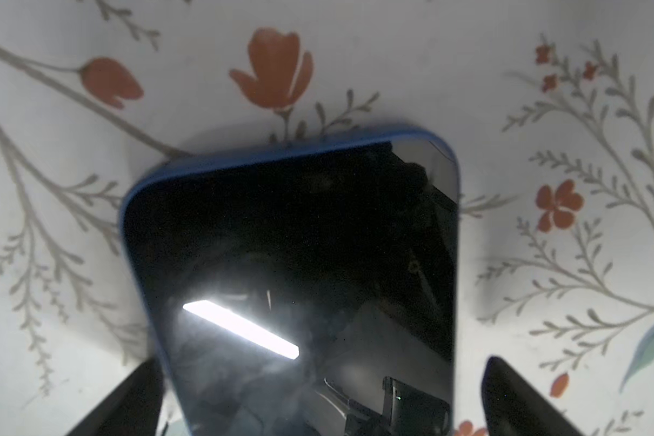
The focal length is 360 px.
Ignoring sideways offset, the phone seen at (x=292, y=250) is ahead of the fingertips along the tool axis by 0.6cm.
The gripper is lined up with the phone seen at (x=292, y=250) once it moves 0.6cm to the left and 3.4cm up.
